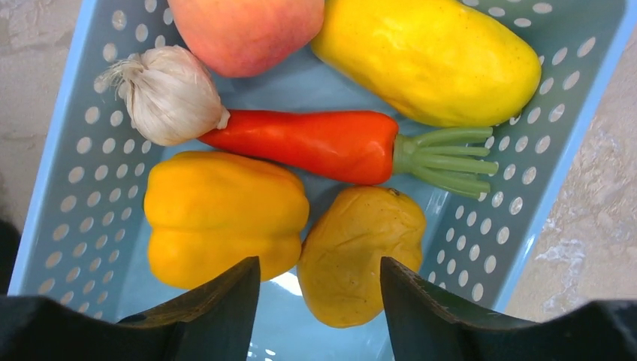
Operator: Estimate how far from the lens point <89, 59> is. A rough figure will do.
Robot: About 14 centimeters.
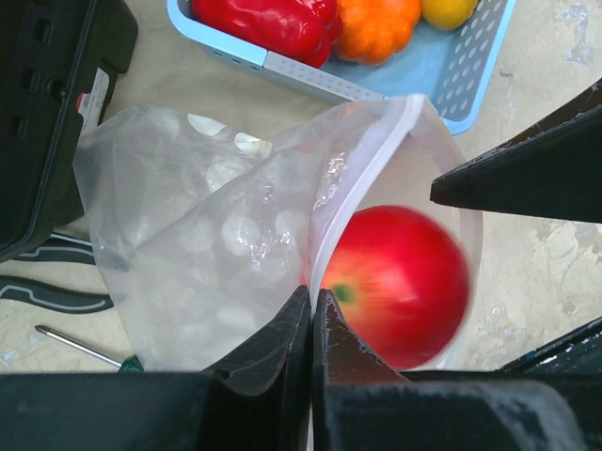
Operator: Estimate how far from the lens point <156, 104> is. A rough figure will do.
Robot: About 33 centimeters.
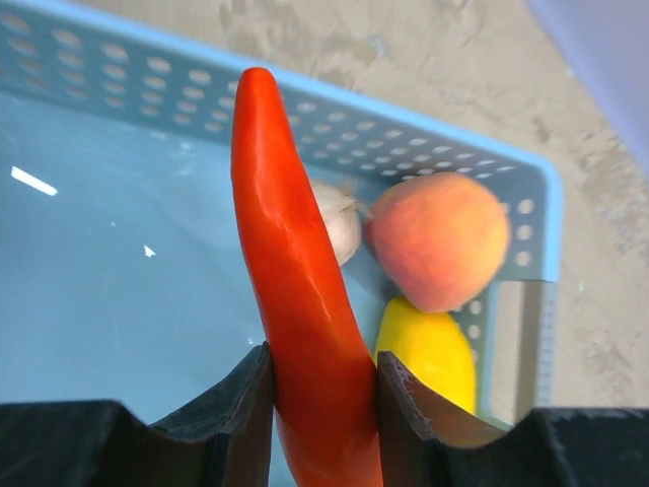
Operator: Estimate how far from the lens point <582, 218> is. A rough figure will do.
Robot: About 37 centimeters.
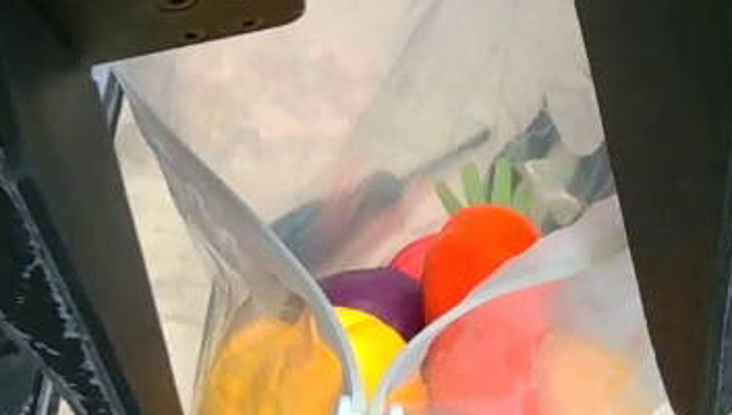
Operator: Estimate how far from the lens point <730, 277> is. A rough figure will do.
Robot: About 12 centimeters.
